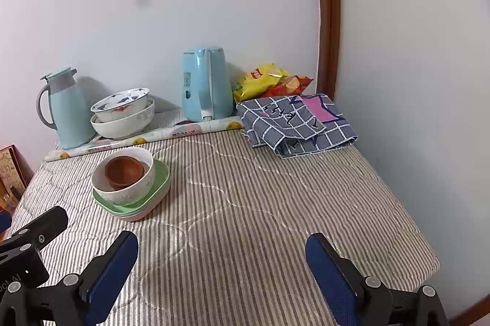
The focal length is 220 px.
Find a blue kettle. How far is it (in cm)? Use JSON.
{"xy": [208, 99], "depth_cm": 51.5}
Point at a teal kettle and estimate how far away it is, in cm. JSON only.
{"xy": [71, 112], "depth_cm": 51.8}
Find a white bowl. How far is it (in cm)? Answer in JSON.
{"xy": [123, 127], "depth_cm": 52.0}
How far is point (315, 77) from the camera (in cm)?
71.9
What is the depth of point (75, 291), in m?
0.06
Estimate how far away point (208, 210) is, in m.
0.38
